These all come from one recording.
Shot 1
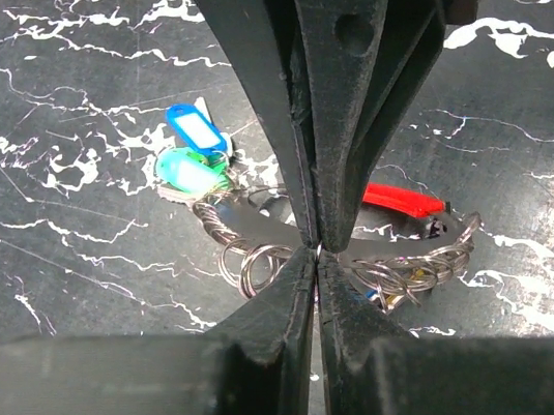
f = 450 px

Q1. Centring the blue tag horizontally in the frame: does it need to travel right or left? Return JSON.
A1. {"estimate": "right"}

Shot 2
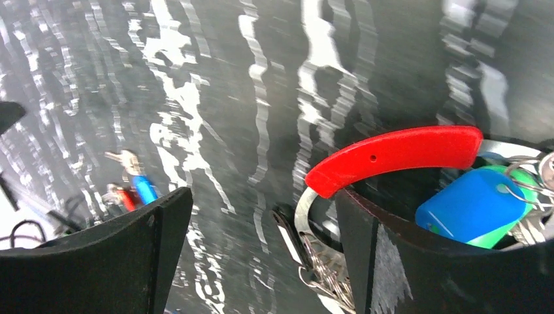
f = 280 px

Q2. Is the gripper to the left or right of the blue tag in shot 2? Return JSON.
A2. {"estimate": "left"}

